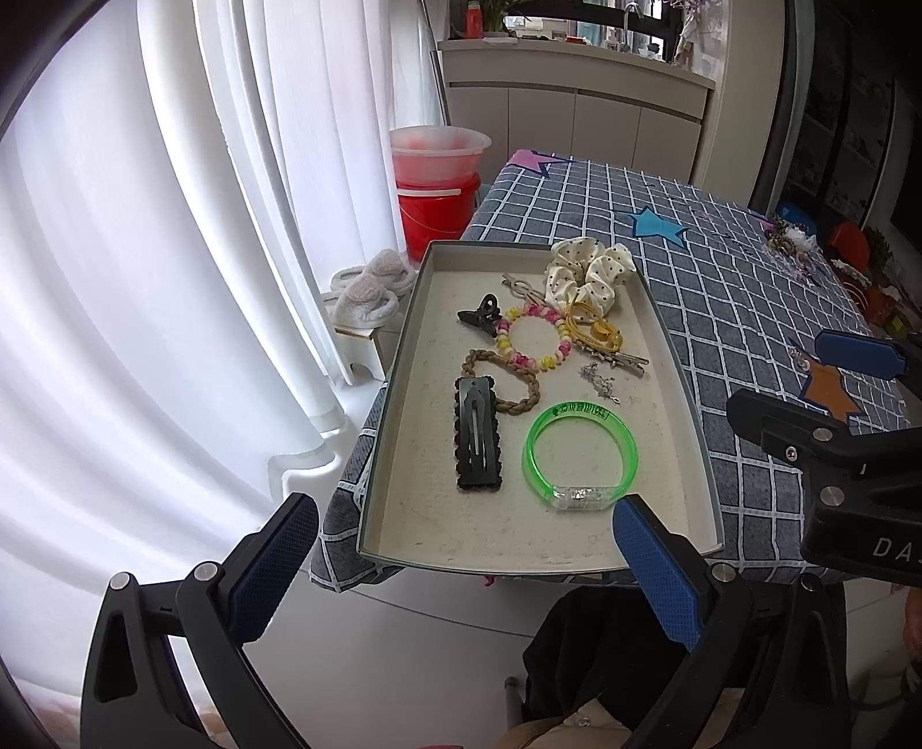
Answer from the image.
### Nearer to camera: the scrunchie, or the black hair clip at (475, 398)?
The black hair clip.

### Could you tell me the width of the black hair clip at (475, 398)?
1.1 inches.

